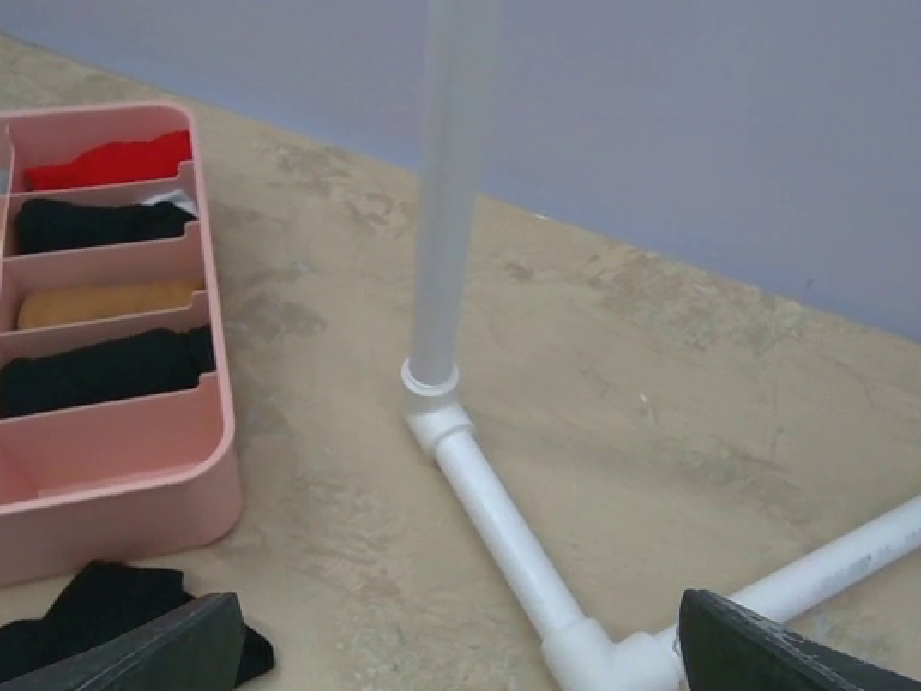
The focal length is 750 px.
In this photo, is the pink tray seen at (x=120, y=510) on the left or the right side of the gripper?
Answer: left
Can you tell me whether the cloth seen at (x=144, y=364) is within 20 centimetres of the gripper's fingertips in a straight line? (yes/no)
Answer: no
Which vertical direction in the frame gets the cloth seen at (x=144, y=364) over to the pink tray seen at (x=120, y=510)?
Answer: down
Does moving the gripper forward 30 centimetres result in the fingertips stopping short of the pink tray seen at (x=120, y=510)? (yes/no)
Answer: no
